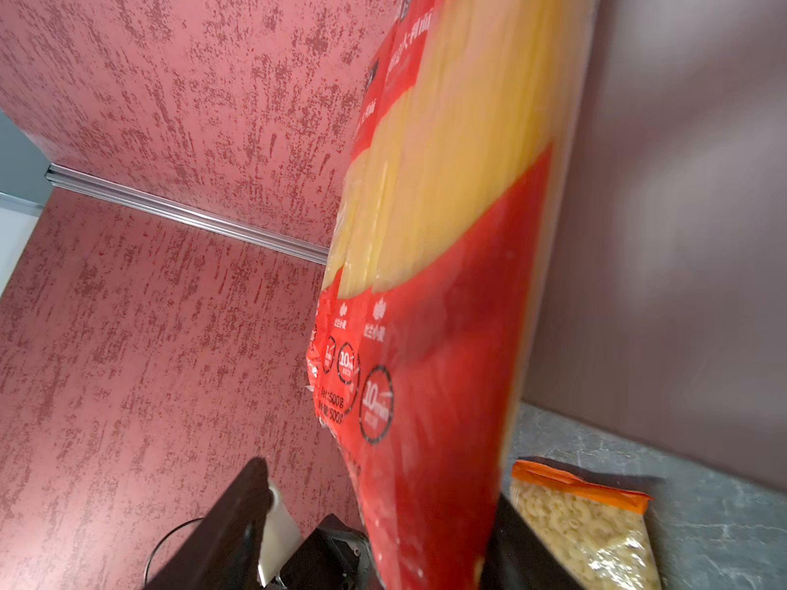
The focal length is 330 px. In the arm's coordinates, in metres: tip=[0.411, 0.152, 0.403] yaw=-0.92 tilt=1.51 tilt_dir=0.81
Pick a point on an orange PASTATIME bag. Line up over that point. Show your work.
Orange PASTATIME bag: pixel (585, 519)
Where the gripper would land: (351, 476)
Offset right in the picture: about -0.209 m, after correcting for the viewing angle (in raw pixels, the point is right of the landing spot)
Offset up in the picture: about 0.102 m, after correcting for the viewing angle (in raw pixels, the point is below the landing spot)
Picture right, in the arm's axes = (cos(yaw), sin(yaw)) = (cos(-0.92), sin(-0.92)) = (0.606, -0.796)
Picture up, in the arm's axes = (-sin(yaw), cos(yaw)) = (0.796, 0.606)
Move = offset right * picture right + offset up * picture up = -0.209 * (0.606, -0.796) + 0.102 * (0.796, 0.606) = (-0.045, 0.228) m
Target = tip + move = (0.411, 0.152) + (-0.045, 0.228) = (0.366, 0.380) m
Length of the move = sqrt((-0.045)^2 + 0.228^2) = 0.232 m
Already lined up (within 0.02 m)? 0.232 >= 0.02, so no
